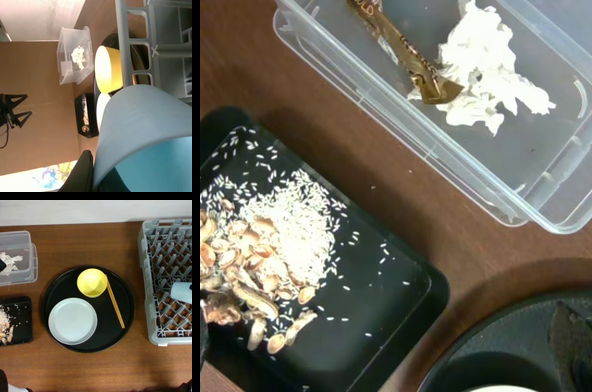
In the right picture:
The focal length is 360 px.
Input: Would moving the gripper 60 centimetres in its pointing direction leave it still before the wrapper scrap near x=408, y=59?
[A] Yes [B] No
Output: B
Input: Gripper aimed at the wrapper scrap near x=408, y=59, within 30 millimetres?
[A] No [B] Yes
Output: A
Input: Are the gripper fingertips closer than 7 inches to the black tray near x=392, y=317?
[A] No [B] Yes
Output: A
